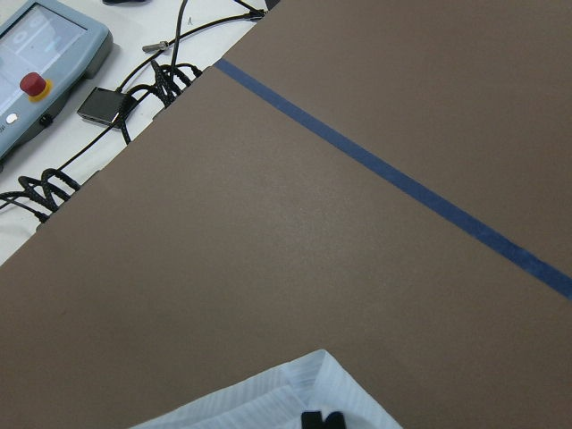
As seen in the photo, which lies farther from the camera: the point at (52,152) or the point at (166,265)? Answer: The point at (52,152)
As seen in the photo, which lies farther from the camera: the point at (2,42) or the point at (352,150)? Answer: The point at (2,42)
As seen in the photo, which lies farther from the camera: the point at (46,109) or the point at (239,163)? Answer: The point at (46,109)
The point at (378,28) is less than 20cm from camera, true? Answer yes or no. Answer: No
